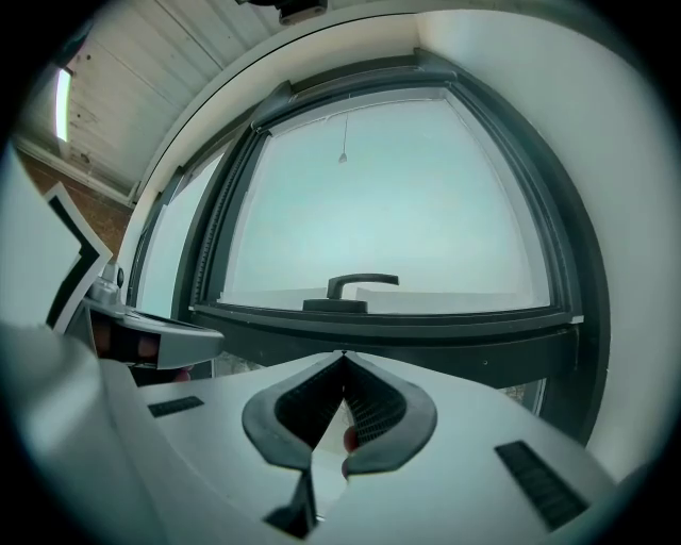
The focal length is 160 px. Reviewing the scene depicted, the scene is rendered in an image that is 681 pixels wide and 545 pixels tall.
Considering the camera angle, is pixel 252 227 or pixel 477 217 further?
pixel 252 227

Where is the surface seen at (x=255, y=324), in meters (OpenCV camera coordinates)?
(-0.162, 0.093, 0.266)

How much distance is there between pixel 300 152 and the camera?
0.475 meters

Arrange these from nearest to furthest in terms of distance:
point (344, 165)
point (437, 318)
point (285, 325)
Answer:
point (437, 318) → point (285, 325) → point (344, 165)

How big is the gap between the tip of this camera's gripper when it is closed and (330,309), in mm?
148

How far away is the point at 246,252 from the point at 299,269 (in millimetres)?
205

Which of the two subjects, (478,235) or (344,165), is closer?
(478,235)

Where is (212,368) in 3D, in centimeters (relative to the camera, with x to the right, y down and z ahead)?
(-41.9, 30.2, 38.1)

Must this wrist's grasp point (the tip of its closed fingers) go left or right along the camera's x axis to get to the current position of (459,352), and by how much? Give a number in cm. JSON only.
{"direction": "right", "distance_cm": 15.3}

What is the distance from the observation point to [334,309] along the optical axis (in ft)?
0.826

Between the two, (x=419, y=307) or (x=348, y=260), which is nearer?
(x=419, y=307)

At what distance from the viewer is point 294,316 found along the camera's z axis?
0.251 meters

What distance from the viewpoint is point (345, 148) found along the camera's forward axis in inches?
16.31

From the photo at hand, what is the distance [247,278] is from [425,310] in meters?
0.426

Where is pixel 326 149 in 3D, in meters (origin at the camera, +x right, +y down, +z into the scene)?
(-0.058, -0.397, 0.439)

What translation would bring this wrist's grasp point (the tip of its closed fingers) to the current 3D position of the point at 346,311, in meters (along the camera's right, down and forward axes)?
(0.010, 0.005, 0.138)

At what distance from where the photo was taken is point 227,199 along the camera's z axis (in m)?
0.432

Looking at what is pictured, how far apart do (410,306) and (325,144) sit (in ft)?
1.809

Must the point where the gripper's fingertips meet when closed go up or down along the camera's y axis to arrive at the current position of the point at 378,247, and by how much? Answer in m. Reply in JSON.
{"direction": "up", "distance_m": 0.104}

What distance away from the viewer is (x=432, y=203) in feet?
0.964

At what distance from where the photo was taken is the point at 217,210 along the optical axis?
0.406 metres

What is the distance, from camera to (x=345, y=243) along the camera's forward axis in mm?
330

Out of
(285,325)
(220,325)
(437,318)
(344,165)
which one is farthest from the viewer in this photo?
(344,165)

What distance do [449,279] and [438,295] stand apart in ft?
0.115

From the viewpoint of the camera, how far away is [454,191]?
0.936 ft

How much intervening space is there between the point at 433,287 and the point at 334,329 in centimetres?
18.1

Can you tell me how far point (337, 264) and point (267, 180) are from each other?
1.411 feet
